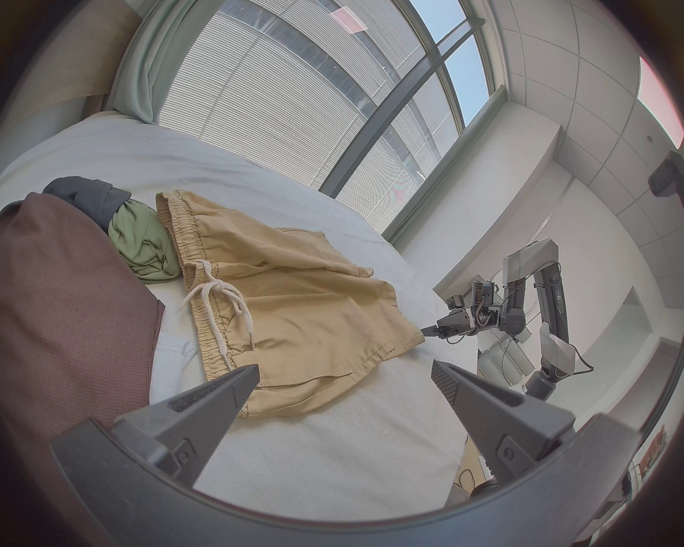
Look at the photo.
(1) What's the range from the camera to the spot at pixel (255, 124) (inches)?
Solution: Around 33.8 in
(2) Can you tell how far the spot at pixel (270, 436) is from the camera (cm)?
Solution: Around 13.4 cm
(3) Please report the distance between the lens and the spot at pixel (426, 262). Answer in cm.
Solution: Around 199.0 cm
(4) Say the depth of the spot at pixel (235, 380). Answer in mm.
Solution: Around 69 mm
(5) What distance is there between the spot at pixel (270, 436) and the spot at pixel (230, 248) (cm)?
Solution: Around 22.2 cm
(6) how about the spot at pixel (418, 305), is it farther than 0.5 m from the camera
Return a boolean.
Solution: True
